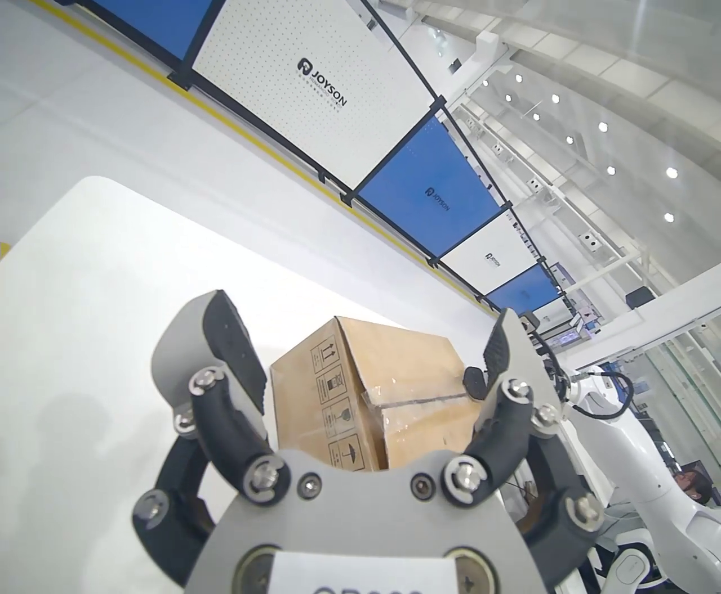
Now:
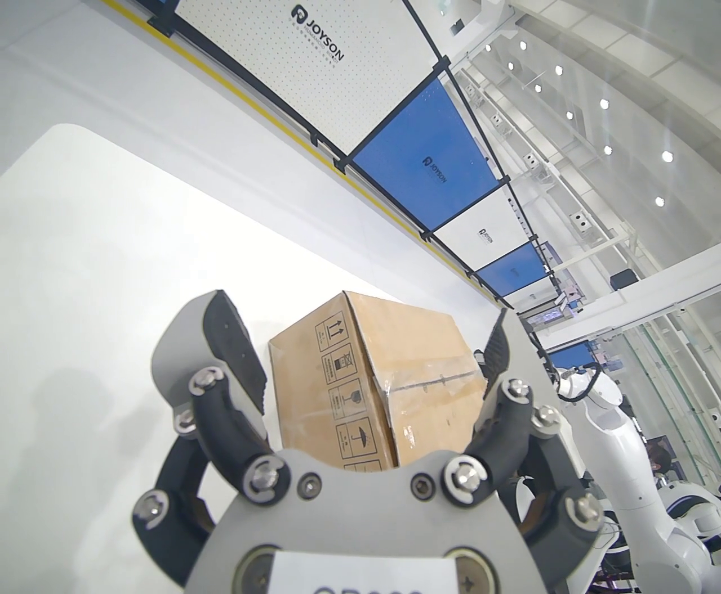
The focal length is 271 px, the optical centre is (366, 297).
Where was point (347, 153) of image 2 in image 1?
[353, 188]
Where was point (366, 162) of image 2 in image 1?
[372, 195]
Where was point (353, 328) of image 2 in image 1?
[344, 350]
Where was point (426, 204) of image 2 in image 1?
[431, 232]
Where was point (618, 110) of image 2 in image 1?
[617, 132]
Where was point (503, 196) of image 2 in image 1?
[508, 221]
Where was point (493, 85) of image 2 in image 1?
[492, 117]
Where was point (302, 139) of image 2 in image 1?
[310, 177]
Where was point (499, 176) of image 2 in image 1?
[501, 202]
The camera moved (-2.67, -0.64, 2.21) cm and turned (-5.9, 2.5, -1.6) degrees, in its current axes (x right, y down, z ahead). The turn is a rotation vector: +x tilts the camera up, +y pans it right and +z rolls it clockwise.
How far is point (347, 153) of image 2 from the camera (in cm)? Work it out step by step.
In image 1: (353, 188)
Lens distortion: small
Without the rotation = (353, 188) rotated by (5.9, -2.5, 1.6) degrees = (344, 153)
Disparity in x = 344 - 347 = -3 px, too small to triangulate
Estimated depth ~ 234.4 cm
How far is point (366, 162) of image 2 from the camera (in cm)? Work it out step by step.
In image 1: (372, 195)
Lens distortion: small
Without the rotation = (372, 195) rotated by (5.9, -2.5, 1.6) degrees = (364, 162)
Disparity in x = 364 - 366 = -2 px, too small to triangulate
Estimated depth ~ 243.6 cm
